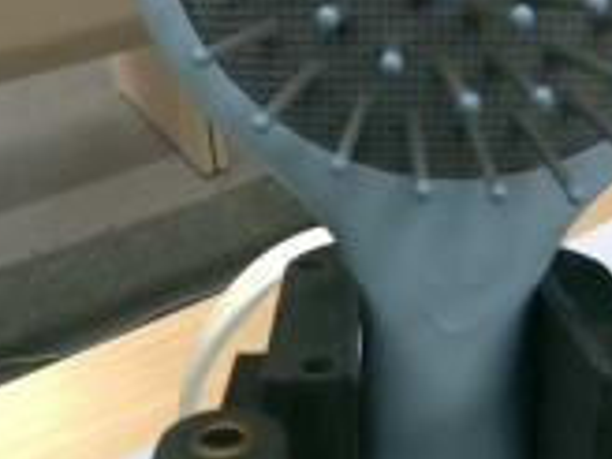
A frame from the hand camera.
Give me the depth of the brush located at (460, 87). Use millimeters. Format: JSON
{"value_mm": 78}
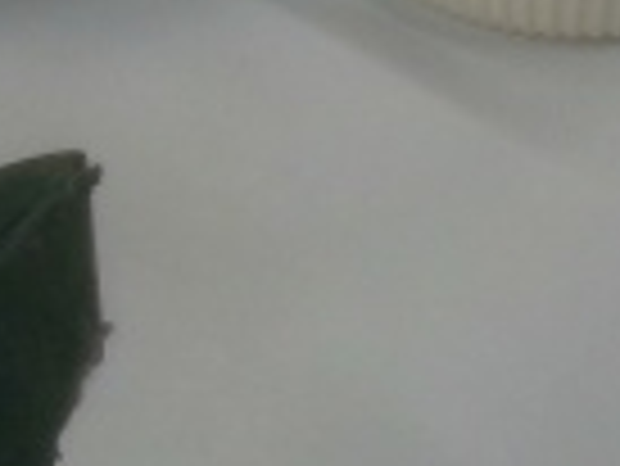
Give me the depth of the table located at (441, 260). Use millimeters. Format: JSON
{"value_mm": 241}
